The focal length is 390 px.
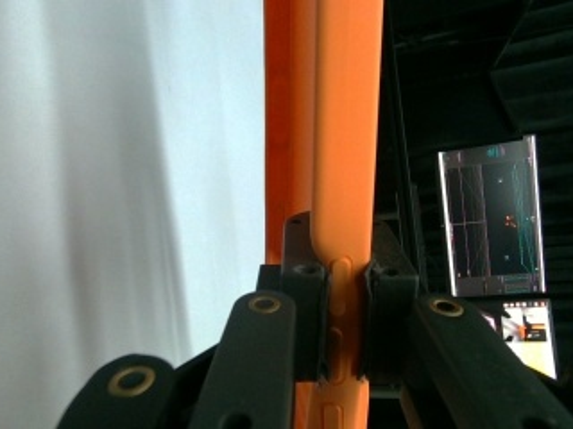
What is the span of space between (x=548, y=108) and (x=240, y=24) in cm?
182.4

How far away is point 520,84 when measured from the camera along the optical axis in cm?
167.6

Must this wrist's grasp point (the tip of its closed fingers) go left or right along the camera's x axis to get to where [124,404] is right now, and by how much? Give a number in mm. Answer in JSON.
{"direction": "left", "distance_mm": 32}

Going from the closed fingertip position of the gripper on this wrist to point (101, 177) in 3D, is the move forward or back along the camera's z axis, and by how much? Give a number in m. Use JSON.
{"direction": "forward", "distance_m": 0.049}

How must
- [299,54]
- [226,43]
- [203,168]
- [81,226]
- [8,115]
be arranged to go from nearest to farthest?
1. [299,54]
2. [8,115]
3. [81,226]
4. [203,168]
5. [226,43]

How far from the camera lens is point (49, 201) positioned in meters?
0.138

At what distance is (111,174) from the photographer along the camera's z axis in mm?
166

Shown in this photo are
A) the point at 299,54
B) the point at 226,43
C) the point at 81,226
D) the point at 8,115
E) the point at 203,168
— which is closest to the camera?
the point at 299,54

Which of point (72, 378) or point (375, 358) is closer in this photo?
point (375, 358)

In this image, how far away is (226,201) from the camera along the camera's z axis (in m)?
0.257

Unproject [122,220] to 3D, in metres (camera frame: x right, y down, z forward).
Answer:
(-0.071, 0.003, 0.170)

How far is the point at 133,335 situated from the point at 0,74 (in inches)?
4.29

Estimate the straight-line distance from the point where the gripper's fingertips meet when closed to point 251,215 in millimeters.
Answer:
183

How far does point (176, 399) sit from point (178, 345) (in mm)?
150

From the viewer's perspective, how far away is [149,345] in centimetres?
17.6

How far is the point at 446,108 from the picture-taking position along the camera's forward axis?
1483mm

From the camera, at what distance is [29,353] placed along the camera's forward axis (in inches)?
4.95

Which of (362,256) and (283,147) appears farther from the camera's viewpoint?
(283,147)

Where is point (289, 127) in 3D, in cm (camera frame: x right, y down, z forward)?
(0.1, -2.5, 11.4)

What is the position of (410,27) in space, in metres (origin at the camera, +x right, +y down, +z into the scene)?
(0.482, -0.725, 1.490)

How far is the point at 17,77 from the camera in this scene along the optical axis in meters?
0.131

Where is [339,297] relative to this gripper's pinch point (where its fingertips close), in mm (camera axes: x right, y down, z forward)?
(0, 10, -35)

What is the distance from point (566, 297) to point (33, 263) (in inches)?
85.25

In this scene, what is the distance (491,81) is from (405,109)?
0.363 metres

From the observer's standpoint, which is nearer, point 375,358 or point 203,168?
point 375,358

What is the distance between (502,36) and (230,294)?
1.592m

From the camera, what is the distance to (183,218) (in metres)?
0.211
